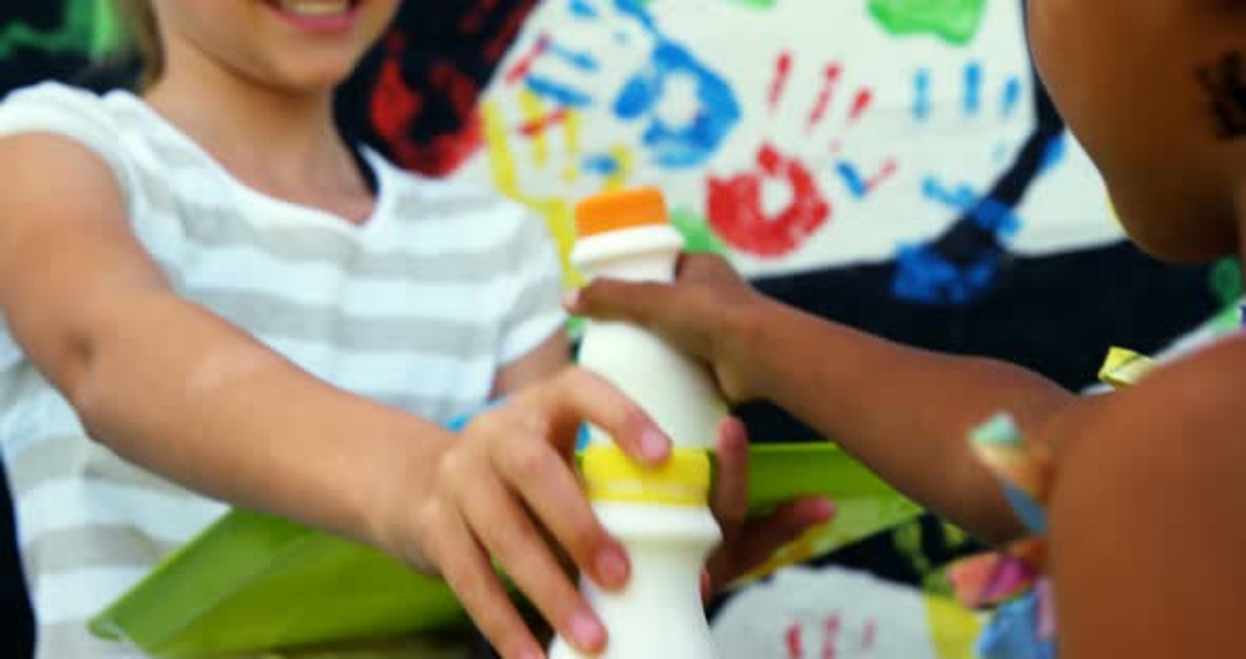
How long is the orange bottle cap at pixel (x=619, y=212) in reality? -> Around 3.9 cm.
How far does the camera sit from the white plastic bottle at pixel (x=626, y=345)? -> Around 106.2 cm.
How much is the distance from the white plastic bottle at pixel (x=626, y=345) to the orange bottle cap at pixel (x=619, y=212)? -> Around 5.8 cm.
